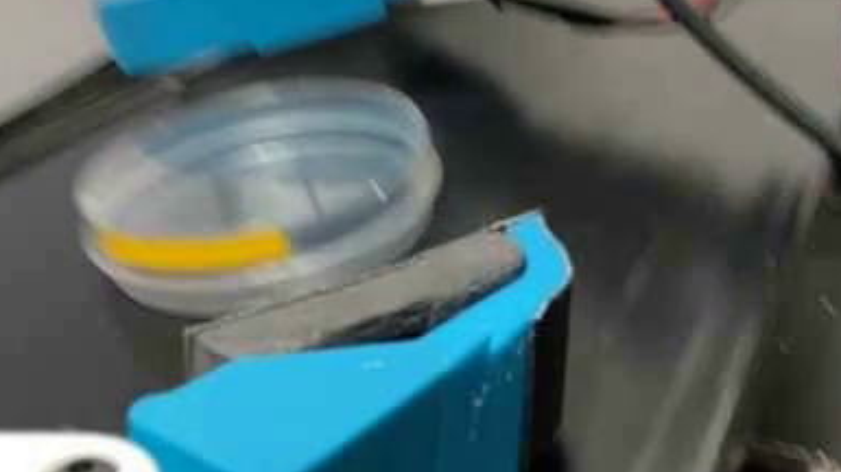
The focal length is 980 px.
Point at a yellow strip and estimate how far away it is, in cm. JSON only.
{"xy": [265, 245], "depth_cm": 22.2}
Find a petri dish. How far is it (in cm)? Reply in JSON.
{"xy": [250, 149], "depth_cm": 28.0}
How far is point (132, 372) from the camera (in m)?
0.212
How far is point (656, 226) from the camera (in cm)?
22.9
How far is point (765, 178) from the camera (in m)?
0.243
